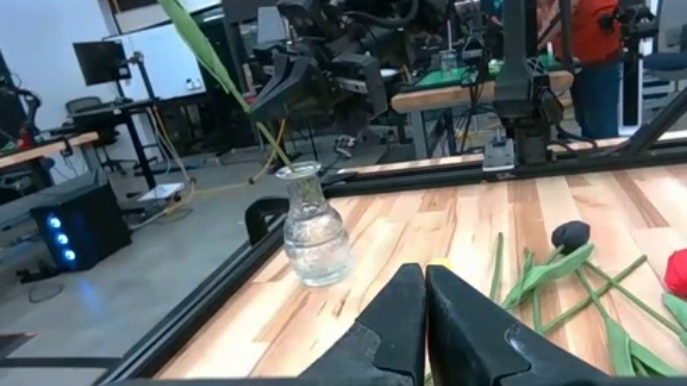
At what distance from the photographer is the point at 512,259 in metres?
0.48

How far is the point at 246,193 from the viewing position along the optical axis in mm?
4304

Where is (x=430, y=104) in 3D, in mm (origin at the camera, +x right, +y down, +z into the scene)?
(397, -403, 2046)

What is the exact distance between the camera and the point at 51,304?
9.239 ft

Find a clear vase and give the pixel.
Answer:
(312, 225)

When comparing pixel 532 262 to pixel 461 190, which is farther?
pixel 461 190

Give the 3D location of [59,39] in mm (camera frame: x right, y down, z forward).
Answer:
(-2851, -1543, 4837)

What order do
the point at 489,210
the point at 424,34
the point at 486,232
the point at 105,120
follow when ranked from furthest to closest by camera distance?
the point at 105,120 → the point at 489,210 → the point at 486,232 → the point at 424,34

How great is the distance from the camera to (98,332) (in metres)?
2.37

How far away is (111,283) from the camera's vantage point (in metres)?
2.94

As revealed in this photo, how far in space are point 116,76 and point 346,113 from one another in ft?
12.71

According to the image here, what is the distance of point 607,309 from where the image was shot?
0.36m

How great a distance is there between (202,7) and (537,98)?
5.41 m

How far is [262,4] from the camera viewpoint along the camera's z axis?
16.933ft

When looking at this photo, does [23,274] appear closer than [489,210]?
No

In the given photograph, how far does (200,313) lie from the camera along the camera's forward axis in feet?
1.61

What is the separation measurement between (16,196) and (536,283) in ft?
12.59

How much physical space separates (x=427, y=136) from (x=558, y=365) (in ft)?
7.41
